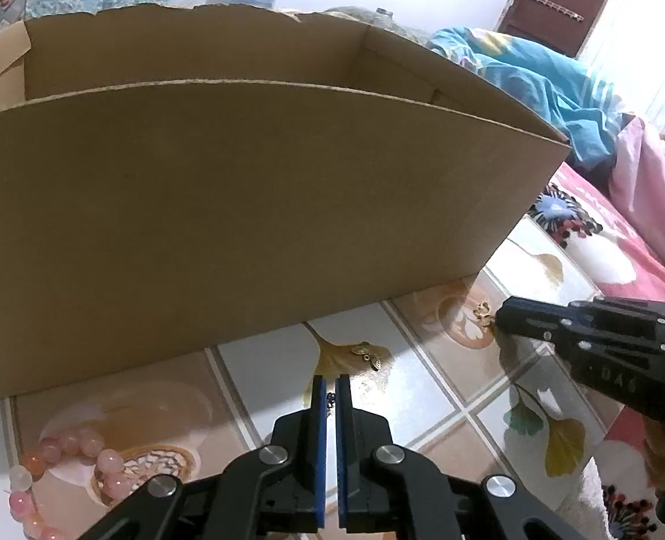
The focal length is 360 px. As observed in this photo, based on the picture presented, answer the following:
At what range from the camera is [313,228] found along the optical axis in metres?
0.115

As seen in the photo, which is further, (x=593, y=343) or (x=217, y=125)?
(x=593, y=343)

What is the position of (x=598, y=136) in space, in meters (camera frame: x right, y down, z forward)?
(0.512, -0.272, 0.510)

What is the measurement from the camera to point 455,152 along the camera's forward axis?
115mm

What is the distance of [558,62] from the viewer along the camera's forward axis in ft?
1.979

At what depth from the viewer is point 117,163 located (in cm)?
6.3

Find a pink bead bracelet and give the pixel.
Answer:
(59, 486)

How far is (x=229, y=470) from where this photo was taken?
67mm

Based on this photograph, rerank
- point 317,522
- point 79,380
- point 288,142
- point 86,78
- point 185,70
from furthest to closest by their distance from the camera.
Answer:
point 185,70 > point 86,78 > point 79,380 > point 288,142 > point 317,522

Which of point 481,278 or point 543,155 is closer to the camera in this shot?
point 543,155

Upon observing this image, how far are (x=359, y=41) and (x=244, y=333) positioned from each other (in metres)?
0.284

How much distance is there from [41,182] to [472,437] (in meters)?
0.189

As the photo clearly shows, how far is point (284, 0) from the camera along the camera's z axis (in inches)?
62.31

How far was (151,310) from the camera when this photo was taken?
0.106 m

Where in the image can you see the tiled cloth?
(270, 352)

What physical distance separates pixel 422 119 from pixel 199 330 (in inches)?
4.26

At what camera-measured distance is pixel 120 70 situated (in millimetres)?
200

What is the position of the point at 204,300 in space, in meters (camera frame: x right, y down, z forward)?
(-0.044, 0.010, 0.117)

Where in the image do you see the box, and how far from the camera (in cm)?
(212, 209), 8.8 cm

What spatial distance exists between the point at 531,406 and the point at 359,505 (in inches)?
6.20
